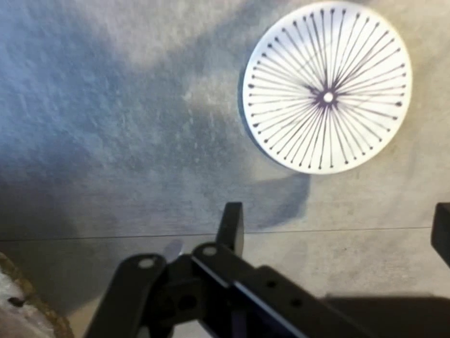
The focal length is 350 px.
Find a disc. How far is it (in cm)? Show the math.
Location: (328, 120)
Edges: (242, 83), (410, 91)
Apparent size = sqrt((410 - 242)**2 + (91 - 83)**2) = 168 px
True size ~ 10.4 cm
Distance from the camera = focal length * true size / apparent size = 350 * 10.4 / 168 = 21.7 cm
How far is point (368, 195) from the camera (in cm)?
25.6
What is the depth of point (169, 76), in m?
0.216
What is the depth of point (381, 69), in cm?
21.2
